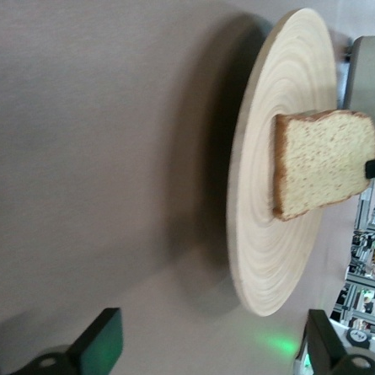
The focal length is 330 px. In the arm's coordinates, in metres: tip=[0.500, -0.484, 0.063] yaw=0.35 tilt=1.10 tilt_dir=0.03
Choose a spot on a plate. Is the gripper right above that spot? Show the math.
Plate: at (258, 252)
Spot straight below the gripper: (114, 291)
Error right in the image ≈ 0.161 m
Error up in the image ≈ -0.050 m (measured in the arm's xy plane; from this camera angle, the point appears above the landing spot)
Image right, in the arm's axes = (cos(yaw), sin(yaw)) = (cos(0.35), sin(0.35)) = (0.939, 0.343)
Image up, in the arm's axes = (-sin(yaw), cos(yaw)) = (-0.343, 0.939)
Move = error right × image right + error up × image up = 0.161 × (0.939, 0.343) + (-0.050) × (-0.343, 0.939) = (0.168, 0.008) m
Goal = tip + move = (0.500, -0.484) + (0.168, 0.008) = (0.668, -0.476) m
Distance to move = √(0.168² + 0.008²) = 0.168 m
Lined up (within 0.02 m)? 0.168 ≥ 0.02, so no
